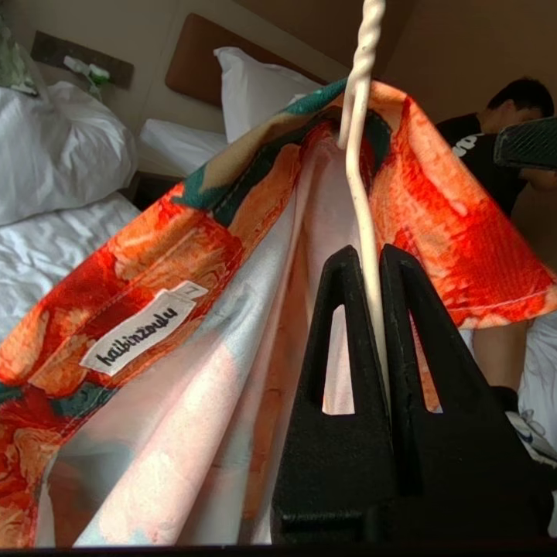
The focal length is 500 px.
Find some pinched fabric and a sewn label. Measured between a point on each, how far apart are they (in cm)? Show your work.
Pinched fabric: at (35, 395), depth ≈ 16.6 cm
Sewn label: at (145, 329), depth ≈ 16.4 cm
Difference across the image ≈ 4.4 cm
Depth difference = 16.6 − 16.4 = 0.2 cm
Distance = √(difference across the image² + depth difference²) = √(4.4² + 0.2²) = 4.4 cm
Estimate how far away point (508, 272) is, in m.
0.137
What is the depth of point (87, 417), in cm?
17.6
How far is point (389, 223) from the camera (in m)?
0.149
